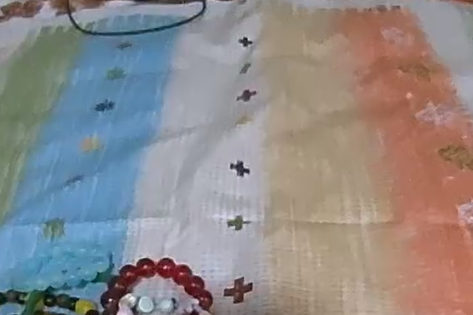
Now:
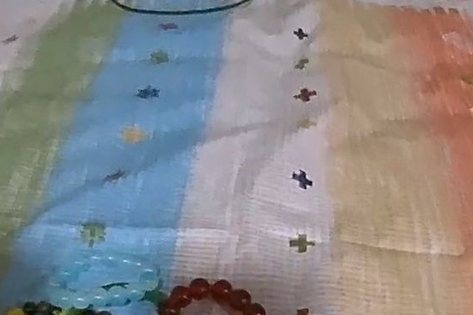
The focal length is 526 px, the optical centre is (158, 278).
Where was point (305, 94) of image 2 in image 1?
[246, 95]
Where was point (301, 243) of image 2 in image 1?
[237, 223]
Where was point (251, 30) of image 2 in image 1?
[200, 42]
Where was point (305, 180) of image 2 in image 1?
[242, 168]
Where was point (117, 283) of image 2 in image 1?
[74, 268]
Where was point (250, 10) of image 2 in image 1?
[201, 25]
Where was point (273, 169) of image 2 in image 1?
[213, 162]
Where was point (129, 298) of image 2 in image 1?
[84, 280]
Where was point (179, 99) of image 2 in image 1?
[132, 109]
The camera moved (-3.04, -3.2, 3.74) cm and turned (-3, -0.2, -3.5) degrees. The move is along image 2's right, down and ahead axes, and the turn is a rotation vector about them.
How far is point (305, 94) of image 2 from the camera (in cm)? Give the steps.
In image 1: (246, 95)
Lens distortion: too large to triangulate
Depth ≈ 42.3 cm
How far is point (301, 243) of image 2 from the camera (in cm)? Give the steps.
In image 1: (237, 223)
Lens distortion: small
Without the rotation = (237, 223) rotated by (3, 0.2, 3.5) degrees = (243, 200)
Shift in x = 243 - 301 = -58 px
Pixels from centre = 243 - 158 = 85 px
Depth = (focal length · move right - pixels from centre · move ahead) / shift = (526 · (-3.04) - 85 · 3.74) / (-58) = (-1599.04 - 317.9) / (-58) = -1916.94 / (-58) = 33.1 cm
